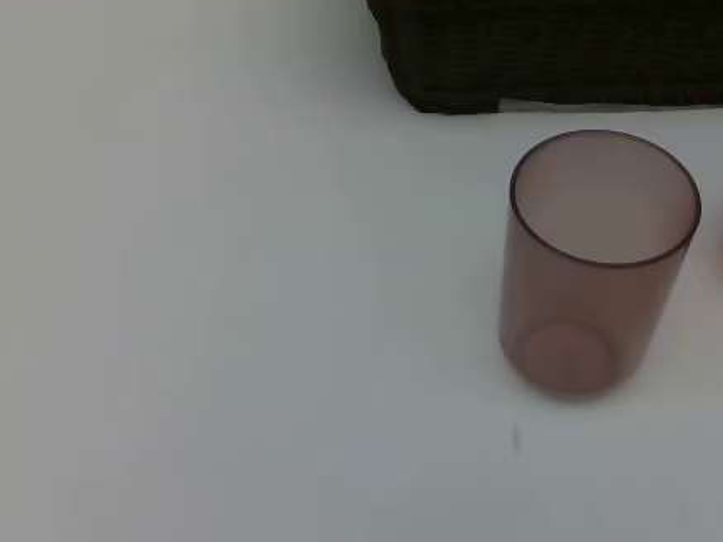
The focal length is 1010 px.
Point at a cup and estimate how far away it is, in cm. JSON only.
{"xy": [590, 263], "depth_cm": 35.3}
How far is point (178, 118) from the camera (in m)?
0.527
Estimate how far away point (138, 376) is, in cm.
43.8
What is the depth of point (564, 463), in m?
0.414
